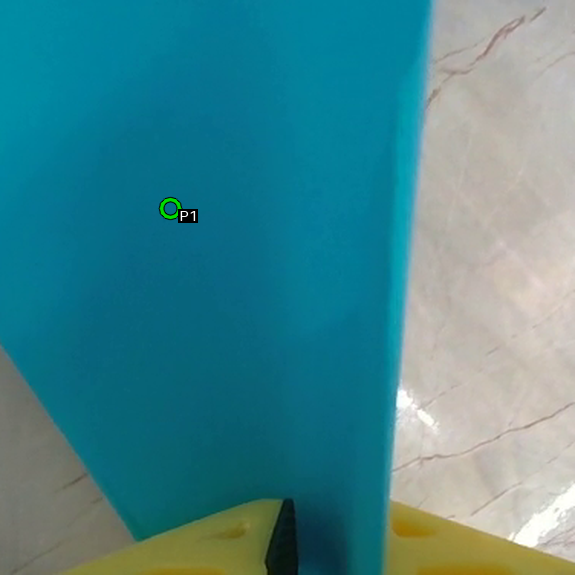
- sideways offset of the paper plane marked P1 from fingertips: 2.0 cm to the left
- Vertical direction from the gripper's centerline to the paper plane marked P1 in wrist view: Up
